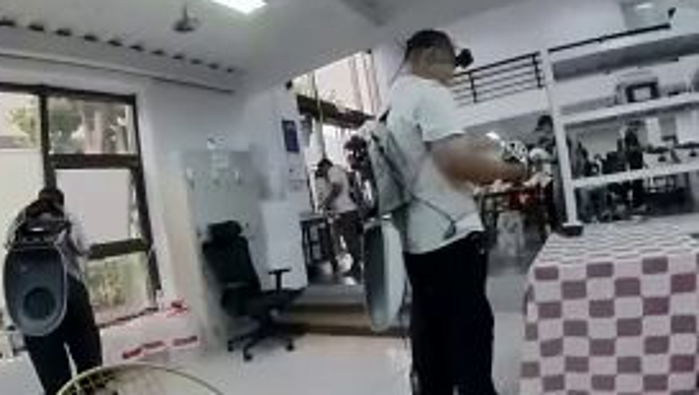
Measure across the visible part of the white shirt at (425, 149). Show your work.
Actual span ≈ 67.9 cm
Edges: (412, 76), (444, 244)
Apparent span = √((444 − 412)² + (244 − 76)²) = 171 px
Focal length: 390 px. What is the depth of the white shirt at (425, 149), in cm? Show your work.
Depth = focal length × actual span ÷ apparent span = 390 × 67.9 ÷ 171 = 154.9 cm
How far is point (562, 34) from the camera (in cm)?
688.3
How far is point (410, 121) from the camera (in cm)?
144.1
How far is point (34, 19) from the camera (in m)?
2.499
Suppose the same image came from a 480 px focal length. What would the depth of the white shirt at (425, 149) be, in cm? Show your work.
Depth = focal length × actual span ÷ apparent span = 480 × 67.9 ÷ 171 = 190.6 cm
